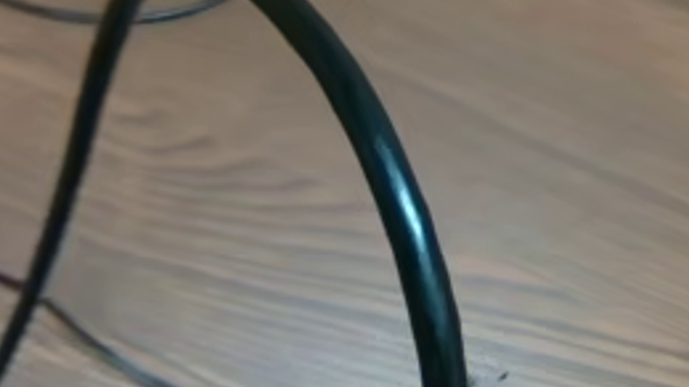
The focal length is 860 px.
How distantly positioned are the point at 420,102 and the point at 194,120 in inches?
5.35

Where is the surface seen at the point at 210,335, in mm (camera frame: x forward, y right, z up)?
(465, -67, -73)

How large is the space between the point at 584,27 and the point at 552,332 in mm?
220

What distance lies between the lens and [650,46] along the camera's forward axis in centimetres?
58.7

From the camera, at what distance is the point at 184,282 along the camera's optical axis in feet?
1.551

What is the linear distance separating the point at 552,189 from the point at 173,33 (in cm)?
24.9

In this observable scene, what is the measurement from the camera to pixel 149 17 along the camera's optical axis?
524mm

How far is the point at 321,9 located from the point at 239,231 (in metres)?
0.157

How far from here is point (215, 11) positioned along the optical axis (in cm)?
53.6

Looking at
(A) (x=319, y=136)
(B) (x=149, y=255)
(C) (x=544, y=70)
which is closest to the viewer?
(B) (x=149, y=255)

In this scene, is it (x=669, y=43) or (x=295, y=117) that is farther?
(x=669, y=43)

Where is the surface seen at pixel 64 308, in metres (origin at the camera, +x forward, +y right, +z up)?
(0.458, -0.138, -0.057)

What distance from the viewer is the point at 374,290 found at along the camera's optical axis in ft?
1.601

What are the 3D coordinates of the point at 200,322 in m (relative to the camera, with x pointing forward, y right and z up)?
(0.467, -0.073, -0.066)

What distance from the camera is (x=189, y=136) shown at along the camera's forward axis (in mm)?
503

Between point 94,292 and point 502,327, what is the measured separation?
0.721ft

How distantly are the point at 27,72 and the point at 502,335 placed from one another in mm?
303

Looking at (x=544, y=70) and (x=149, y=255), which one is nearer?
(x=149, y=255)

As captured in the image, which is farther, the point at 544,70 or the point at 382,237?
the point at 544,70

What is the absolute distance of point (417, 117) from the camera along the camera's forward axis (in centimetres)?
53.2

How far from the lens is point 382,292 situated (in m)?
0.488

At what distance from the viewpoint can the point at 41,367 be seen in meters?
0.446

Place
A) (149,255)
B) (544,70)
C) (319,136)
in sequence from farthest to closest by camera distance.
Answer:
(544,70) > (319,136) > (149,255)
